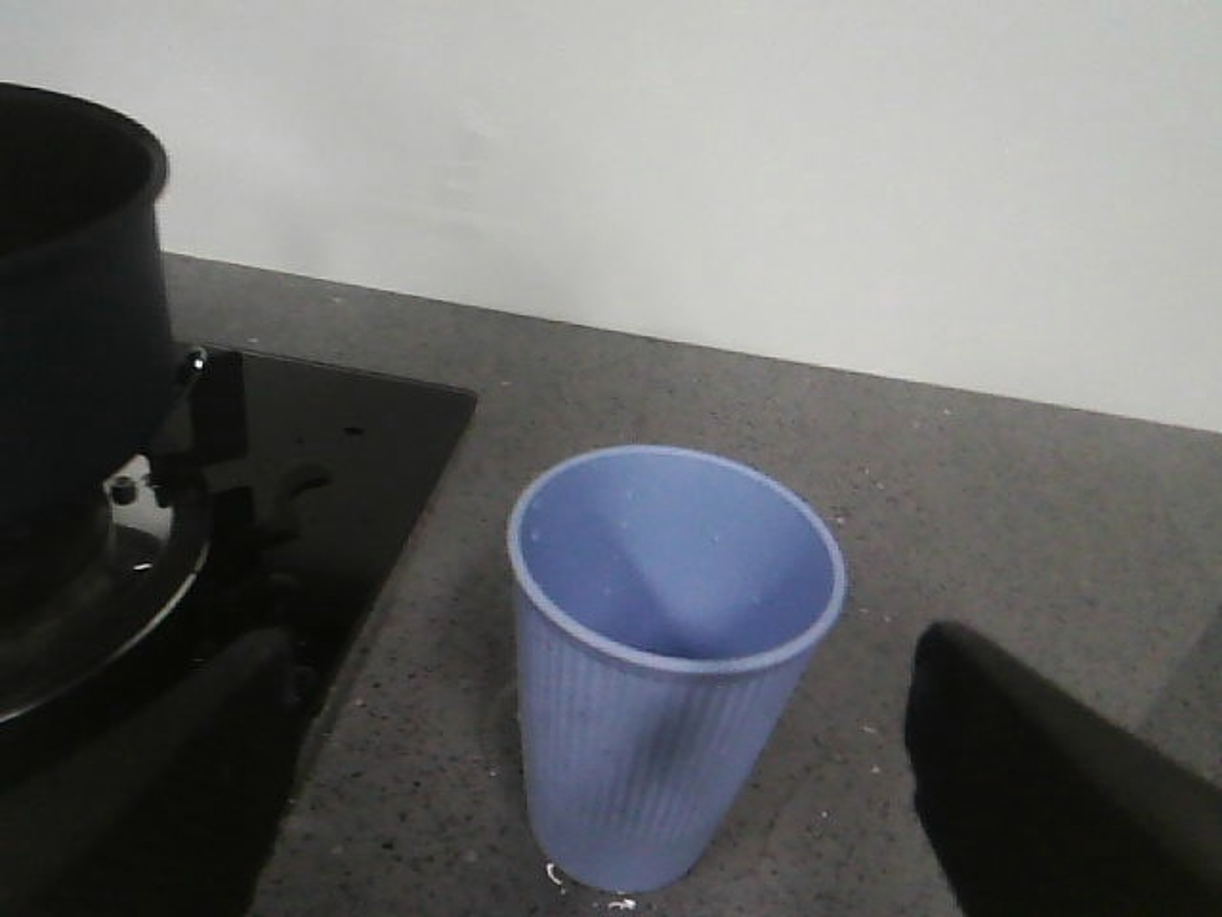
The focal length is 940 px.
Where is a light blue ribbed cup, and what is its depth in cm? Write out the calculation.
Pixel: (680, 583)
Edges: (530, 820), (733, 460)
Size in pixels = sqrt((733 - 530)**2 + (820 - 460)**2) = 413 px
True size ~ 11.6 cm
Depth = focal length * true size / size in pixels = 940 * 11.6 / 413 = 26.4 cm
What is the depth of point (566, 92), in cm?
46.8
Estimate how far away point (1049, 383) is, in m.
0.542
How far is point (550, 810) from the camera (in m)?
0.253
